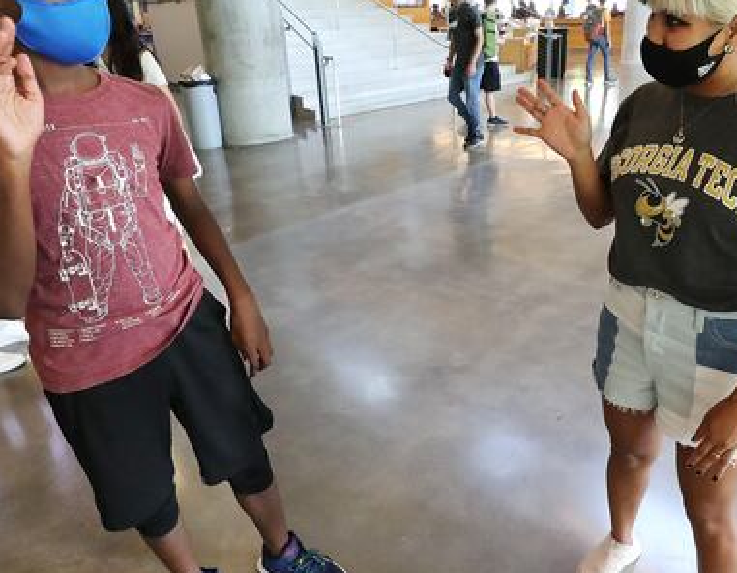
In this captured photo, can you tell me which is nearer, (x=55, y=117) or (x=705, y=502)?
(x=55, y=117)

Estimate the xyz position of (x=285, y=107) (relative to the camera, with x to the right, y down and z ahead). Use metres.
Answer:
(-1.04, -2.22, 7.35)

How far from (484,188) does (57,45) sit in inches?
173

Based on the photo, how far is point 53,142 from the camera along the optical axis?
104 centimetres

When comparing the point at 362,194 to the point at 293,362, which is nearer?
the point at 293,362

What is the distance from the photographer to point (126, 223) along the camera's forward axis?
1.15m

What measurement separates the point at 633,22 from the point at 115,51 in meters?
13.7

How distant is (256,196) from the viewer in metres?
5.22

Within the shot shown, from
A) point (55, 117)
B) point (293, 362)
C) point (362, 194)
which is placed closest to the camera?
point (55, 117)

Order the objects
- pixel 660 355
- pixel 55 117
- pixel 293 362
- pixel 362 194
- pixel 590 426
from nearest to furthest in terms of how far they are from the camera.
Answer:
pixel 55 117 → pixel 660 355 → pixel 590 426 → pixel 293 362 → pixel 362 194

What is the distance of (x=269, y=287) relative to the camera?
3.52 m

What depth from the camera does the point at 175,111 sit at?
4.55 feet

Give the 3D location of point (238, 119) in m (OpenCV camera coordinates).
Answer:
(-1.56, -2.02, 7.13)

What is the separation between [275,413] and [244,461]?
1009mm

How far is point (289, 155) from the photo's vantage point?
6597 millimetres

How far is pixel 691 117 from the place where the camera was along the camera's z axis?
110 cm

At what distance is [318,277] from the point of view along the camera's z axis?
3632 millimetres

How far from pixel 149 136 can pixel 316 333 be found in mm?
1892

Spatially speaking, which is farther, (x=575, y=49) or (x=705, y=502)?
(x=575, y=49)

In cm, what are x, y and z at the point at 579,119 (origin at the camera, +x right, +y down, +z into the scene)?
(46, -37, 133)

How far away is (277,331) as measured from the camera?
3030 mm

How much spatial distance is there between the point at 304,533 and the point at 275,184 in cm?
407

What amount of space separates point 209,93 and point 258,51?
76 cm
